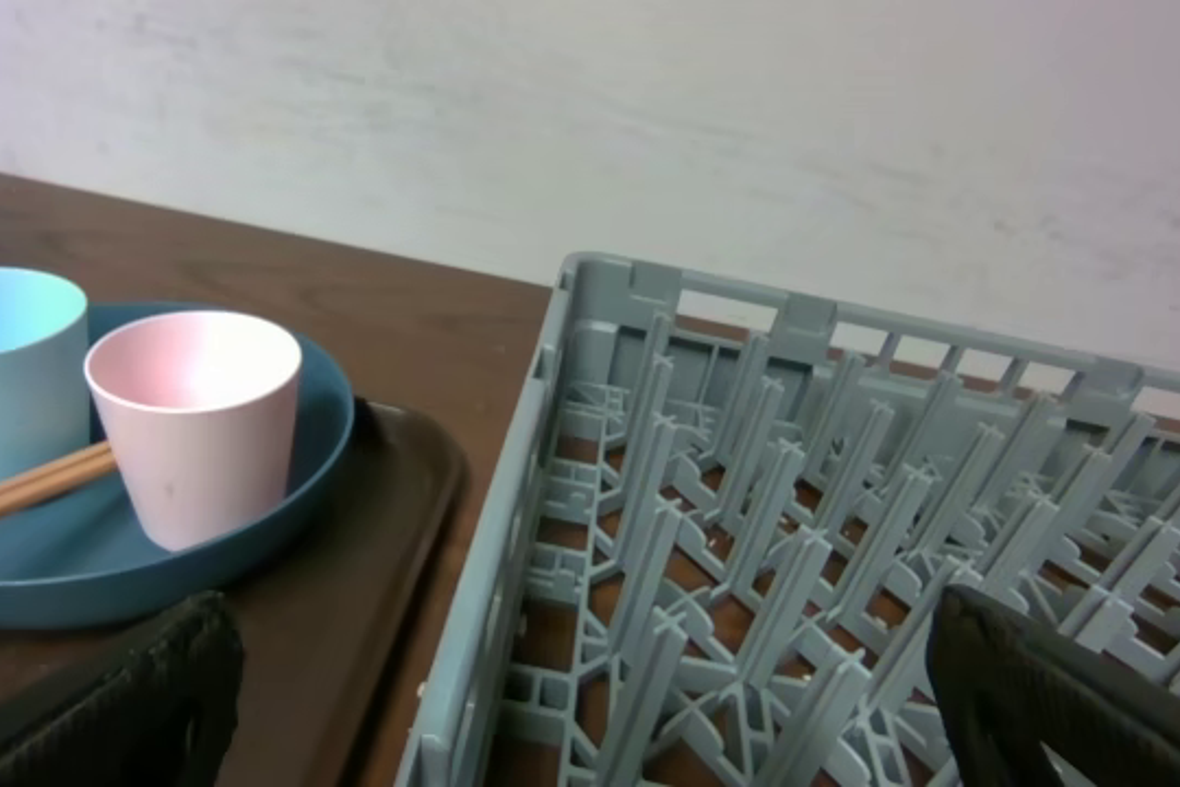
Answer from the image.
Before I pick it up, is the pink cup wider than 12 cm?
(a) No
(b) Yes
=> (a)
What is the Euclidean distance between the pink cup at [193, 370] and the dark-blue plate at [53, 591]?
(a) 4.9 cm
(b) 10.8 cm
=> (b)
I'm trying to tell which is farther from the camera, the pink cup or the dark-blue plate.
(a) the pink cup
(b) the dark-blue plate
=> (a)
